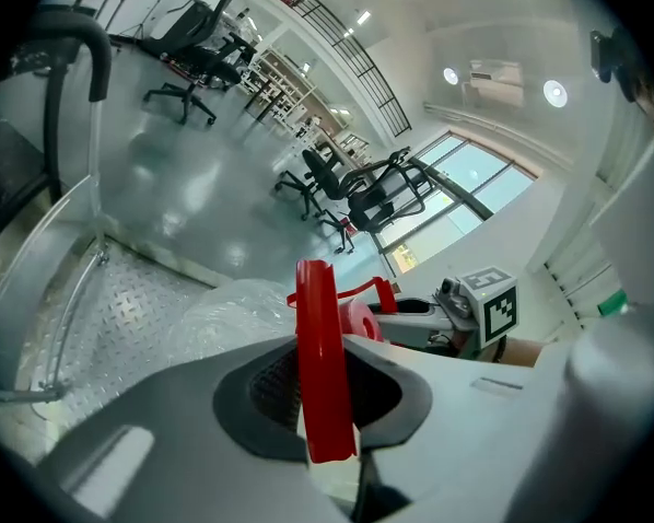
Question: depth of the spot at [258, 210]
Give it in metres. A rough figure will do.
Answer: 1.0 m

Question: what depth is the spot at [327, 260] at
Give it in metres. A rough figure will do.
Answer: 1.5 m

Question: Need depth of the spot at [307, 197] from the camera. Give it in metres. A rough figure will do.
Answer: 1.6 m

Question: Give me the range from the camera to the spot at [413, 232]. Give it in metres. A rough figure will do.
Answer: 3.9 m

